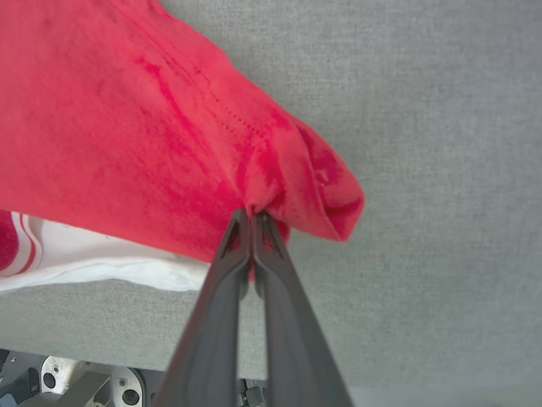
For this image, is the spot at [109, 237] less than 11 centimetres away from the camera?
no

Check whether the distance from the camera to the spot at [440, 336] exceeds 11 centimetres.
yes

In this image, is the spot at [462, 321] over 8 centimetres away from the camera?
yes

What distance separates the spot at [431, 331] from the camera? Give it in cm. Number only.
16.6

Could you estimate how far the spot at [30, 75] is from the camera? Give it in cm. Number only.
14.1

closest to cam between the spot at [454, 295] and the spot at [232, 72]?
spot at [232, 72]

